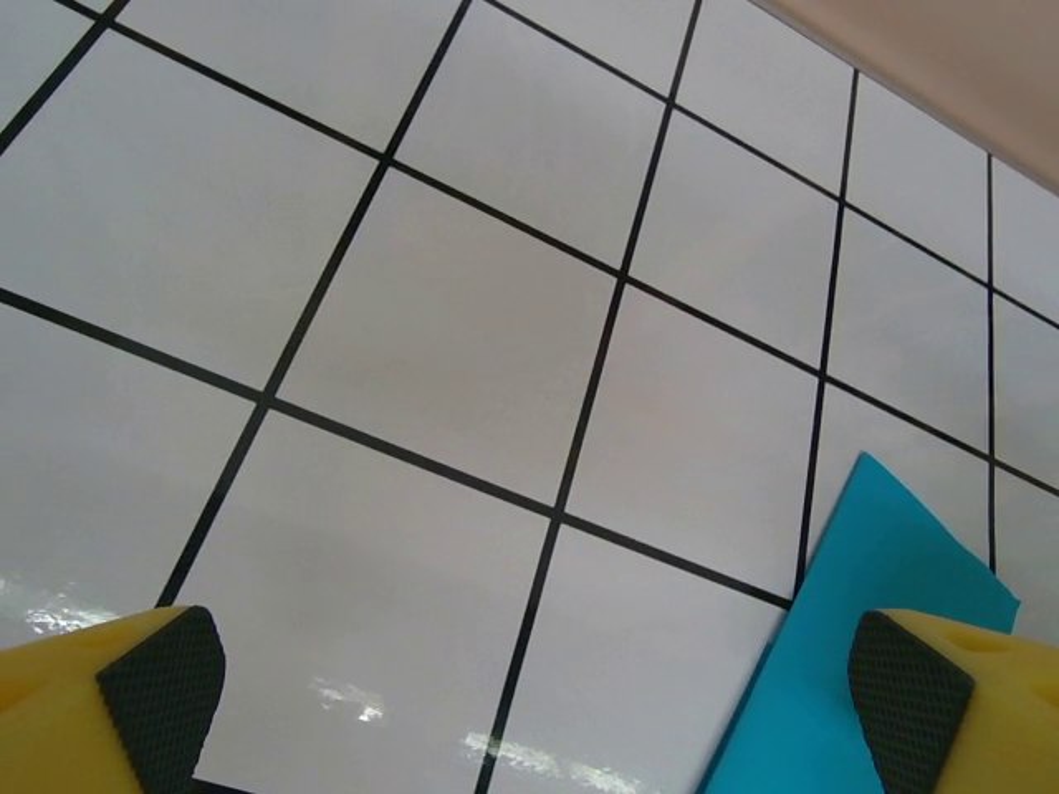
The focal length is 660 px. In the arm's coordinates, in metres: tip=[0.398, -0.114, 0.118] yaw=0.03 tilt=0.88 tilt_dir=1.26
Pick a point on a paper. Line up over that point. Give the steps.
Paper: at (852, 579)
Going straight down, the gripper lands at: (390, 638)
Offset right in the image ≈ 0.177 m
Offset up in the image ≈ 0.022 m
Image right, in the arm's axes = (cos(yaw), sin(yaw)) = (cos(0.03), sin(0.03)) = (1.000, 0.030)
Image up, in the arm's axes = (-sin(yaw), cos(yaw)) = (-0.030, 1.000)
Move = offset right × image right + offset up × image up = 0.177 × (1.000, 0.030) + 0.022 × (-0.030, 1.000) = (0.176, 0.027) m
Target = tip + move = (0.398, -0.114) + (0.176, 0.027) = (0.574, -0.087) m
Length of the move = √(0.176² + 0.027²) = 0.178 m
Lined up before the move (within 0.02 m)? 0.178 ≥ 0.02, so no
